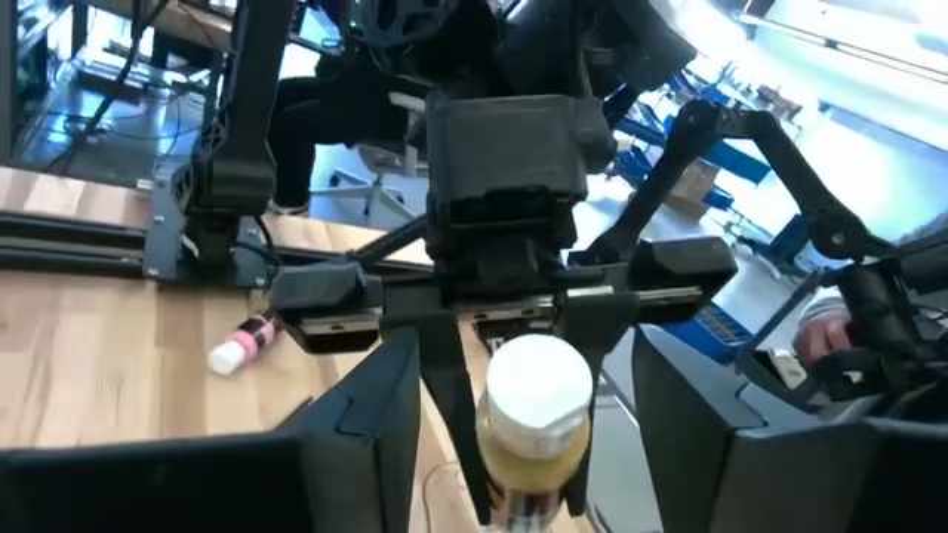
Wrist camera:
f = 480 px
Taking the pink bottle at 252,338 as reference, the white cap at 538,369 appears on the right side in the photo.
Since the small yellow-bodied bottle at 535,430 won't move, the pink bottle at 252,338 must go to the right in the image to meet it.
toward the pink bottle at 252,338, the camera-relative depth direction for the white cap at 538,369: farther
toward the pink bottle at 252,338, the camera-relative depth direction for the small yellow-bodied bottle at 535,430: farther
